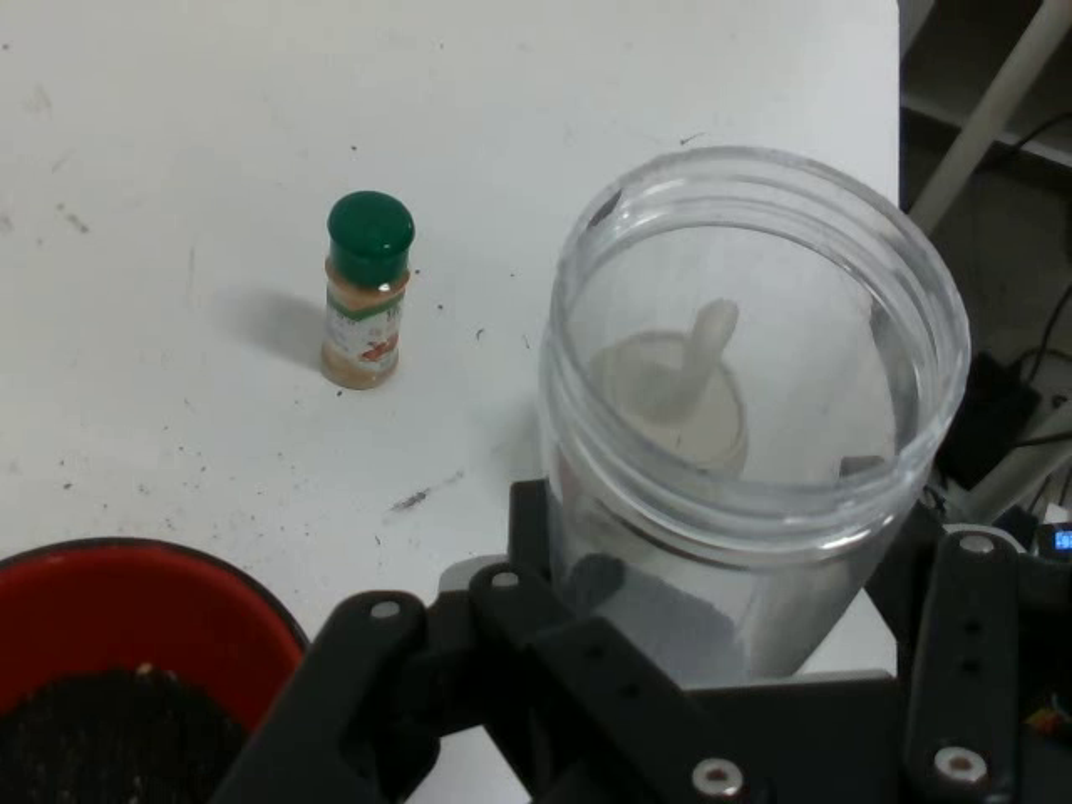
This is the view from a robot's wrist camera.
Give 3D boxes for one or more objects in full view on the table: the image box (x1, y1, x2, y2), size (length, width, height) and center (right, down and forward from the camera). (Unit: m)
spice bottle: [322, 191, 415, 389]; [0.034, 0.034, 0.101]; [-0.079, -0.045, 0.464] m

